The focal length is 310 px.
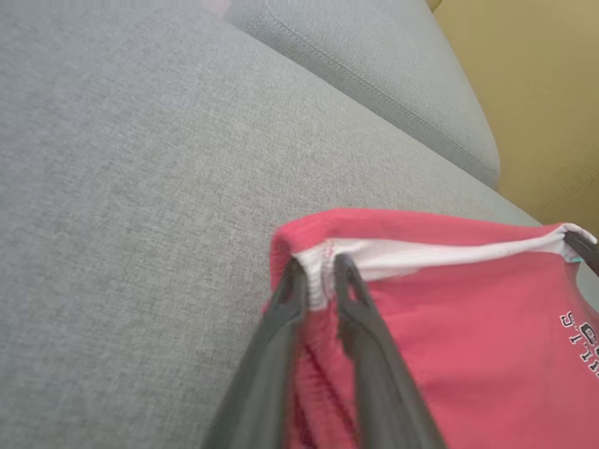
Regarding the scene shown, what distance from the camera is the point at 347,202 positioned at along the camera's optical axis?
0.189m

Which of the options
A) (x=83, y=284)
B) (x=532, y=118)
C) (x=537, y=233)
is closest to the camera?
(x=83, y=284)

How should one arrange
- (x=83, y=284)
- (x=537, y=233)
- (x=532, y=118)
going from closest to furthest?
1. (x=83, y=284)
2. (x=537, y=233)
3. (x=532, y=118)

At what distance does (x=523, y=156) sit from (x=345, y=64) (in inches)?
17.17

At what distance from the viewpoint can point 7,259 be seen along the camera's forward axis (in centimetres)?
9.9

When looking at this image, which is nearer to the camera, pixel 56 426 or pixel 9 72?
pixel 56 426

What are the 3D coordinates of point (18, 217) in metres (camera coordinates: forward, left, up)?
(0.106, 0.095, 0.002)

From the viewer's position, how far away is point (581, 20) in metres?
0.610

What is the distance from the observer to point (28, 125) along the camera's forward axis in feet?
0.413

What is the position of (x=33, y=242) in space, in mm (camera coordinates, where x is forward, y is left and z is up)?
(104, 89, -6)

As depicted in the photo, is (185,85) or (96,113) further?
(185,85)

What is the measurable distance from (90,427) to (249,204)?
10.2 centimetres

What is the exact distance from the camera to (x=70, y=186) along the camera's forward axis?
0.392 ft

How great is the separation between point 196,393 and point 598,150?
2.277ft

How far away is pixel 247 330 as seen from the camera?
120 mm

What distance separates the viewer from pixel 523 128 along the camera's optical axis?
24.69 inches

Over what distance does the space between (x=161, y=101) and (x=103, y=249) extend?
3.56 inches

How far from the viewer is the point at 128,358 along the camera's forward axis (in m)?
0.099

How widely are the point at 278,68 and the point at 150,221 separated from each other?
18.6 cm

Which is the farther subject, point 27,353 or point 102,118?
point 102,118

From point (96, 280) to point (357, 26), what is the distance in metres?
0.525

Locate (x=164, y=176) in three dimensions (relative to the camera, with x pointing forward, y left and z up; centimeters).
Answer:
(14.0, 6.0, 2.1)

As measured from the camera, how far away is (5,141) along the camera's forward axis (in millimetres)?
118
